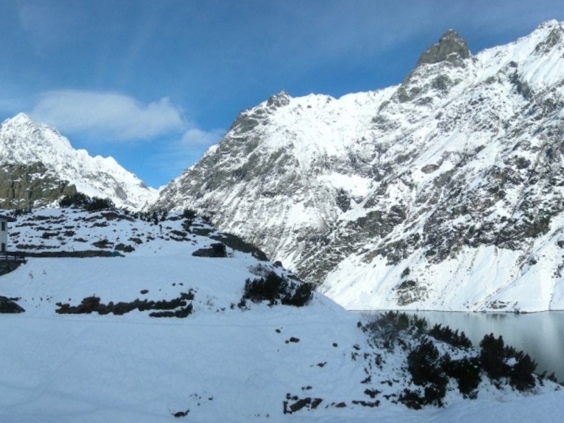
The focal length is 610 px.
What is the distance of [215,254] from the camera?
168 feet

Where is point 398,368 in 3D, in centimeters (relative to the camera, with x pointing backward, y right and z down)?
(-2831, 530, 719)

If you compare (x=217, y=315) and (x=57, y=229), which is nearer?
(x=217, y=315)

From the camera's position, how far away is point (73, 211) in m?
69.0

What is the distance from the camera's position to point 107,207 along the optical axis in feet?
240

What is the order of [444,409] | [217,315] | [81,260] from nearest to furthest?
[444,409], [217,315], [81,260]

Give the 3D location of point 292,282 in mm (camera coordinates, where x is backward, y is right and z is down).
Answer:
(-40537, 678, 4715)

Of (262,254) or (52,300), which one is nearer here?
(52,300)

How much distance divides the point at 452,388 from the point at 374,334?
452cm

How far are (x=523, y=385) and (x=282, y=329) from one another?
1134 centimetres

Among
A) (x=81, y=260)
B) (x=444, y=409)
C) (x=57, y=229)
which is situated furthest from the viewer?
(x=57, y=229)

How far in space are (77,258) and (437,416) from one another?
25945mm

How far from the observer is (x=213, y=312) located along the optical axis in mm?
32829

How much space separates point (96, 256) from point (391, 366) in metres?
26.6

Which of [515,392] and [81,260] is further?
[81,260]

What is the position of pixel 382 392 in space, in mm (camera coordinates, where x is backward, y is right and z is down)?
(-26520, 4274, 7808)

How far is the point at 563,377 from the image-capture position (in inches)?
1852

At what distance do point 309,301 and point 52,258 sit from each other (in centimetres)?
1794

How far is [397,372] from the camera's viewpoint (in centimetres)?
2801

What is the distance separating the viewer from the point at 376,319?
31.9 m

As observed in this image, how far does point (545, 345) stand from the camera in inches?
2826

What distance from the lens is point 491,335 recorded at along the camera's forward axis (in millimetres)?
33471

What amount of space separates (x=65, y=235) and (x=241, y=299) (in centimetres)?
2811
